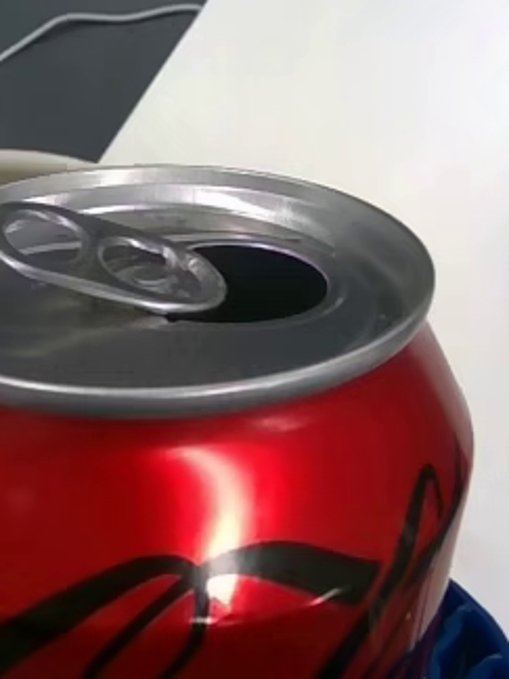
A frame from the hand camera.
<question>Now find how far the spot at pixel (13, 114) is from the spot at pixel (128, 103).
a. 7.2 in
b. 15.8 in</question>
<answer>a.</answer>
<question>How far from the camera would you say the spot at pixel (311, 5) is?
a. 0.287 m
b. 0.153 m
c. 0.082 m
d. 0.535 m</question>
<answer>d.</answer>
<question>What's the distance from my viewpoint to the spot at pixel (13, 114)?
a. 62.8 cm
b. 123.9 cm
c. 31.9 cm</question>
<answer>b.</answer>
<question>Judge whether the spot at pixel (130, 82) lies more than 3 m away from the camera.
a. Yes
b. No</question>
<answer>b.</answer>
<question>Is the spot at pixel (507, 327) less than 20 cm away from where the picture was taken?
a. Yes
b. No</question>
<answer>b.</answer>
